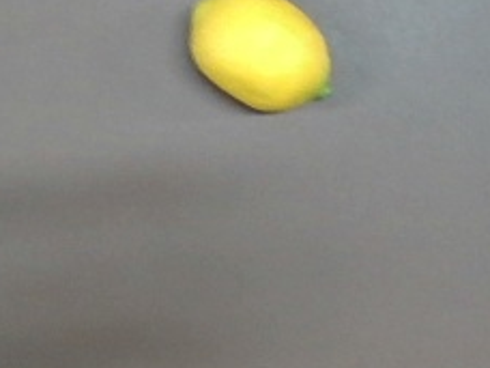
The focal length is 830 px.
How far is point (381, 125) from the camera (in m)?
0.524
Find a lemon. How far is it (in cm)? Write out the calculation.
Location: (265, 52)
Edge pixels: (222, 88), (299, 10)
Span in pixels = √((299 − 222)² + (88 − 10)²) = 110 px
Physical span ≈ 6.0 cm
Distance from the camera = focal length × physical span / span in pixels = 830 × 6.0 / 110 = 45.3 cm
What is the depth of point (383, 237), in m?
0.539
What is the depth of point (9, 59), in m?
0.522
